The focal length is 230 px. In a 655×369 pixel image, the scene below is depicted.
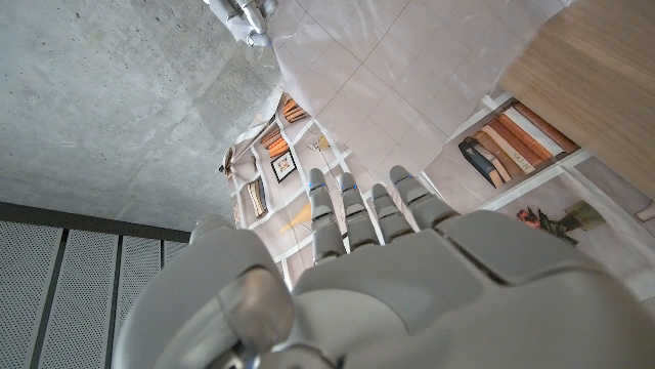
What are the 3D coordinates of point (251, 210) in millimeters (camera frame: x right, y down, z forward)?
(-275, 71, 875)

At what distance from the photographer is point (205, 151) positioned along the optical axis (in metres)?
1.112

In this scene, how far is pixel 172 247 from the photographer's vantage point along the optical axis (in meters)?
1.362

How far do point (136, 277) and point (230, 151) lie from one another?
2.463 ft

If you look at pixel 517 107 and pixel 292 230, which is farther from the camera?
pixel 292 230

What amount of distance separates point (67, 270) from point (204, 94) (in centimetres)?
89.0

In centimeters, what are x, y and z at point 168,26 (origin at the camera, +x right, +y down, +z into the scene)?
(-49.6, -48.4, 73.1)

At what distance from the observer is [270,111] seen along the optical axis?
0.959 m

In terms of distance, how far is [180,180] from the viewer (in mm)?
1182

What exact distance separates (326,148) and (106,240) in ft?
3.934

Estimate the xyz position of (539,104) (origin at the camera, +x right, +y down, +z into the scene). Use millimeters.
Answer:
(404, -148, 424)

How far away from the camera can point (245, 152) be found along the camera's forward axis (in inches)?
40.40

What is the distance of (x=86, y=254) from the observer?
3.399 ft

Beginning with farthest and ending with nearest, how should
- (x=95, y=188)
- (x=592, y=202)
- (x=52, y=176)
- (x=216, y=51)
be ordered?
(x=95, y=188) > (x=52, y=176) > (x=216, y=51) > (x=592, y=202)

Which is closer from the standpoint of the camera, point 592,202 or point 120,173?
point 592,202

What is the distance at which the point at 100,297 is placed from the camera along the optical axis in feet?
3.241

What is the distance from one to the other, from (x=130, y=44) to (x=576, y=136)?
1155 mm

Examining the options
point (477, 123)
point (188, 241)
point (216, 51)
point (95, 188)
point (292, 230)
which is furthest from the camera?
point (188, 241)

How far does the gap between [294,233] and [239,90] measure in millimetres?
629

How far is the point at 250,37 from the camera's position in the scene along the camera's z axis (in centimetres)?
29.9

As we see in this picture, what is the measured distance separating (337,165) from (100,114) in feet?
2.888

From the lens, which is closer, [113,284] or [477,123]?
[477,123]

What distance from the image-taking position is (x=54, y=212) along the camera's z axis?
1.028 m
